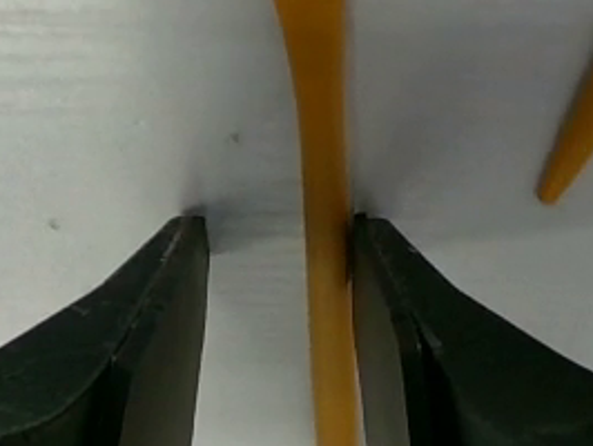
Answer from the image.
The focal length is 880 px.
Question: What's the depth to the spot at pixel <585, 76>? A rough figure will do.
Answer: Roughly 5 inches.

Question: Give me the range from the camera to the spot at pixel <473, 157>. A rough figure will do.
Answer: Roughly 5 inches.

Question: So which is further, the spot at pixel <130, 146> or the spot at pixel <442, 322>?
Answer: The spot at pixel <130, 146>.

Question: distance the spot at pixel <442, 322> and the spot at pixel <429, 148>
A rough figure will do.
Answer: Roughly 2 inches.

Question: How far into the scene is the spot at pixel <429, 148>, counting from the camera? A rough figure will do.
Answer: Roughly 5 inches.

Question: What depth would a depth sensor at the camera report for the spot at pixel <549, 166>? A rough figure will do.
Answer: Roughly 6 inches.

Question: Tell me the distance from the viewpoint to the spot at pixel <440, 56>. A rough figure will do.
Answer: Roughly 5 inches.

